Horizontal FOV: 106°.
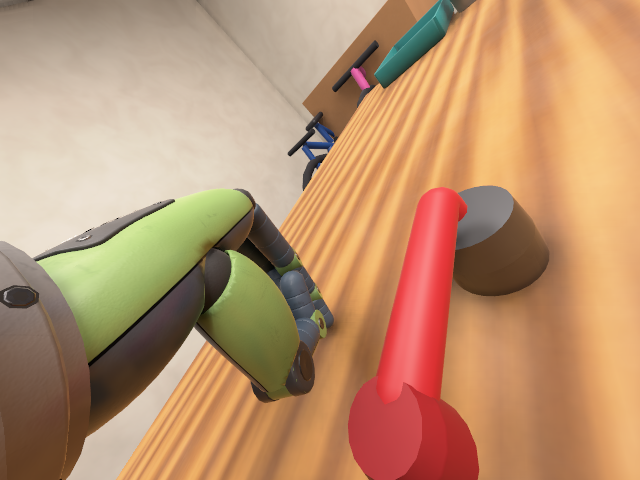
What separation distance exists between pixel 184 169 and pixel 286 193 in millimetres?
1290

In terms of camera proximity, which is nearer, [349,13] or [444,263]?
[444,263]

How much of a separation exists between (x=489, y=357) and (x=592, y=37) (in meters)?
0.260

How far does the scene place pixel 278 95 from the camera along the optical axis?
3.800m

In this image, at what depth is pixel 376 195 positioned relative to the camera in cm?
28.2

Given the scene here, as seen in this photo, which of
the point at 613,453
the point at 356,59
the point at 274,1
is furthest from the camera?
the point at 274,1

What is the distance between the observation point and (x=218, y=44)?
332.8 centimetres

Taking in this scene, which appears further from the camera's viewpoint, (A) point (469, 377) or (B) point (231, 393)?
(B) point (231, 393)

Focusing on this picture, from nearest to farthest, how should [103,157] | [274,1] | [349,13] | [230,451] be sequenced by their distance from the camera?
[230,451], [103,157], [349,13], [274,1]

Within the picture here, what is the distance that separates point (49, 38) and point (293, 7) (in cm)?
247.5

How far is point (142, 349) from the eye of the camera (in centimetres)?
5.1

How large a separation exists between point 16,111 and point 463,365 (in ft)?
10.916

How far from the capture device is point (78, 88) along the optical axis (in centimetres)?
224.5

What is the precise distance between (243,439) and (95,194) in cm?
281.4

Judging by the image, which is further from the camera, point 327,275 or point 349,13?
point 349,13

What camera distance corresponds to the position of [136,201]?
2.315 m

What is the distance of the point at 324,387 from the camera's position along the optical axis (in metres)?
0.155

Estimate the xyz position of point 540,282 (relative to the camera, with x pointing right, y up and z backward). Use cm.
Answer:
(9.7, -1.9, -10.5)

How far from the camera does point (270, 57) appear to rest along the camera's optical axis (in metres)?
3.469

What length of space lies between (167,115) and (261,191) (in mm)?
1293

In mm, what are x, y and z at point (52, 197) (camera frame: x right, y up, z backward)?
(-2190, 348, -1968)

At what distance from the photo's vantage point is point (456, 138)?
9.20 inches

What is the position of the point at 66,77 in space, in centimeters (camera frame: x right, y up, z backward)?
(-233.0, 149.4, -221.0)
